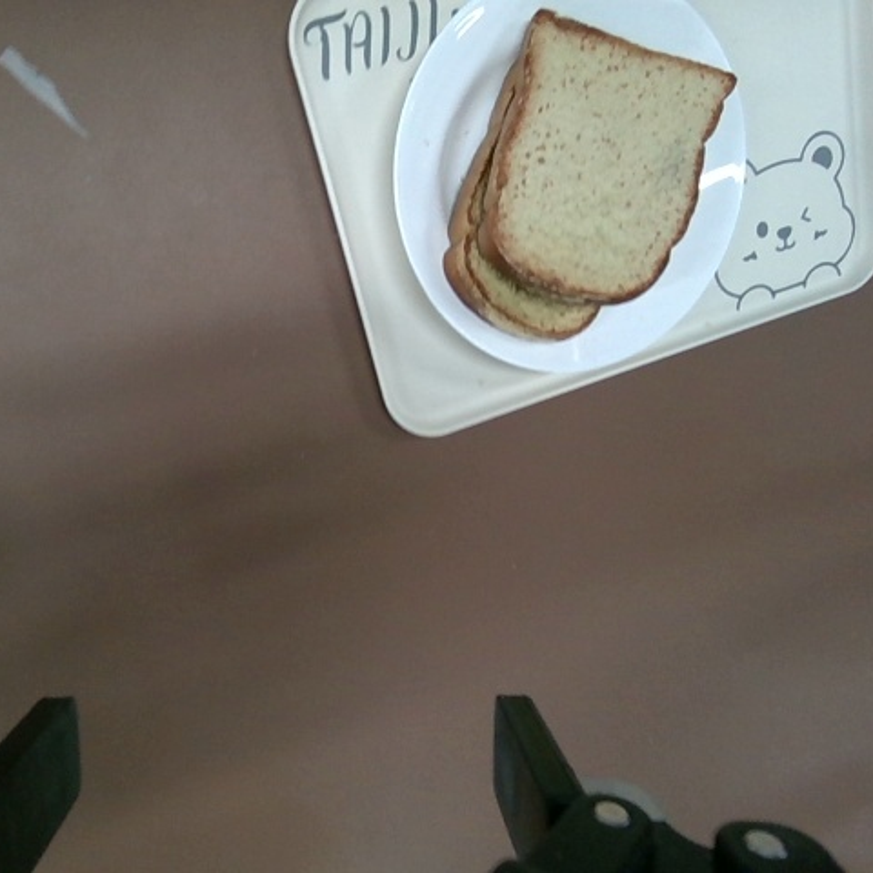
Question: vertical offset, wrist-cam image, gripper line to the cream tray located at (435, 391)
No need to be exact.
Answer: The up/down offset of the cream tray located at (435, 391) from the tool axis, in the gripper frame, is 3 inches up.

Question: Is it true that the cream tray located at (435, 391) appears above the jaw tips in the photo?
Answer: Yes.

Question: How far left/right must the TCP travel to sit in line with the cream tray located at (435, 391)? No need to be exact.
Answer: Measured left/right from the fingertips, the cream tray located at (435, 391) sits 3 inches to the right.

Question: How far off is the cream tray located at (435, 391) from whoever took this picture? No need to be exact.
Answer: The cream tray located at (435, 391) lies at roughly 18 inches from the camera.

